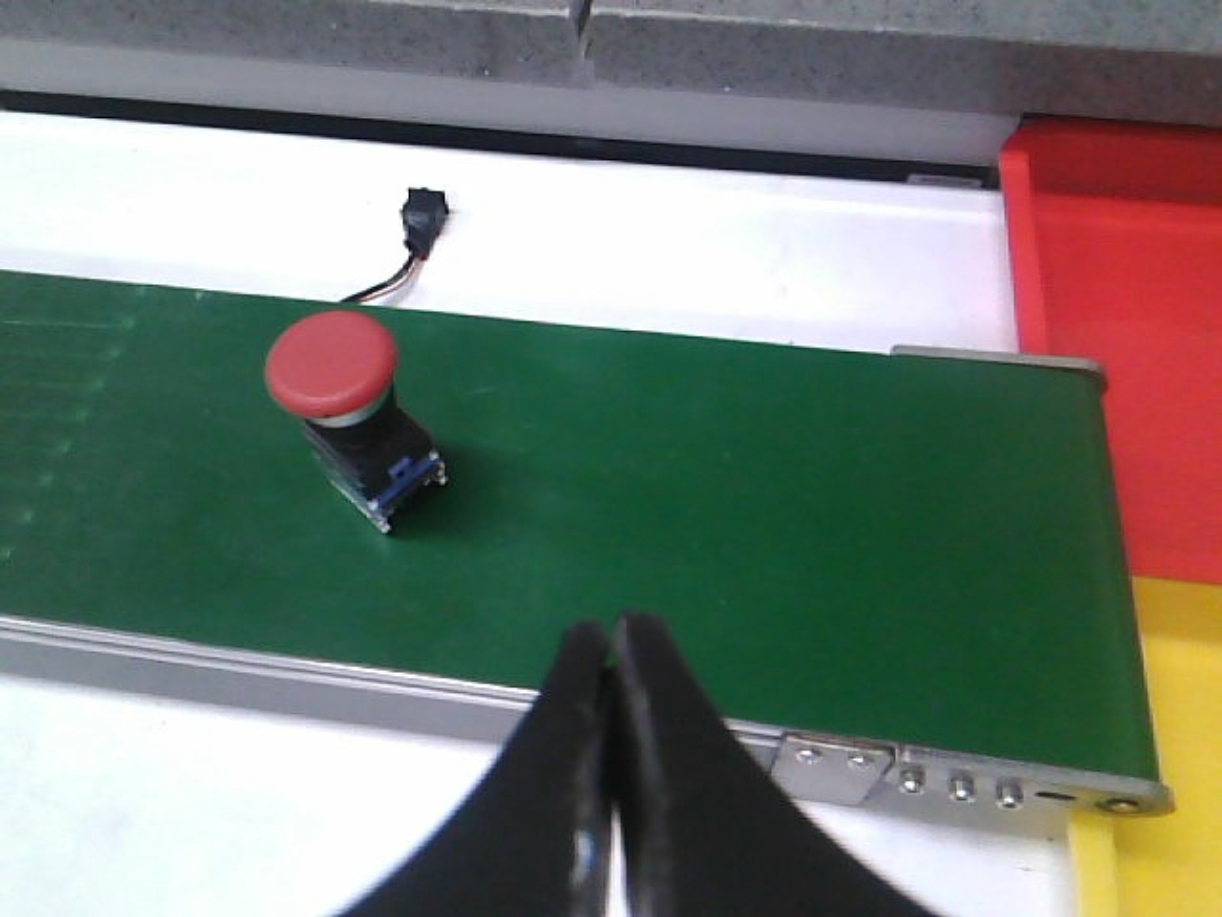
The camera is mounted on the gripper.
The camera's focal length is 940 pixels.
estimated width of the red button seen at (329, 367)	4 cm.
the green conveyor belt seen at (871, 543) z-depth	32 cm.
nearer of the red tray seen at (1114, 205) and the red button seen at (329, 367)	The red button.
